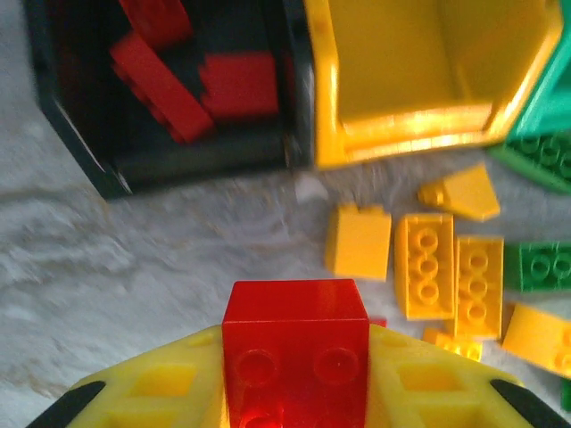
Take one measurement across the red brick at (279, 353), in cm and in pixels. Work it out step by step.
Real size ≈ 3.2 cm
Opposite edges: (224, 353), (368, 353)
Size in pixels = 368 - 224 = 144 px
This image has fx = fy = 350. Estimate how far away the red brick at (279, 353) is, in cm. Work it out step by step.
Depth = focal length * real size / size in pixels = 350 * 3.2 / 144 = 7.8 cm
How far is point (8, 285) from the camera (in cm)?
21.8
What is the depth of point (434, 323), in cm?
24.1
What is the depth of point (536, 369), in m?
0.25
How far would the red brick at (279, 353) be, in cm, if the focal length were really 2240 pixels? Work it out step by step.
Depth = focal length * real size / size in pixels = 2240 * 3.2 / 144 = 49.8 cm
